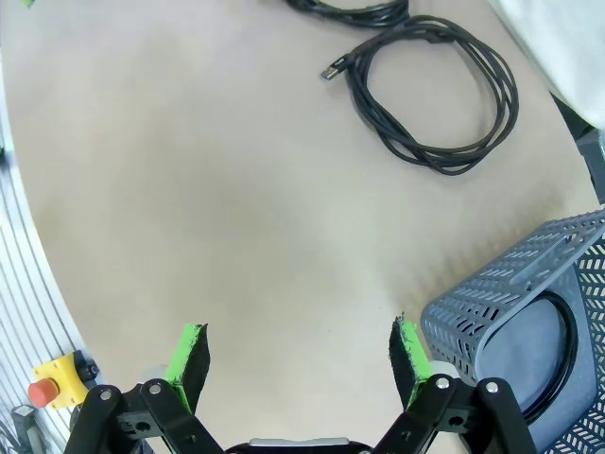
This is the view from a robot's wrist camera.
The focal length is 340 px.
is point [345, 130] further away than 390 mm from cam
Reply YES or NO.

NO.

is point [588, 215] further away than 100 mm from cam
Reply YES or NO.

YES.

is point [284, 249] further away than 200 mm from cam
Reply YES or NO.

YES.

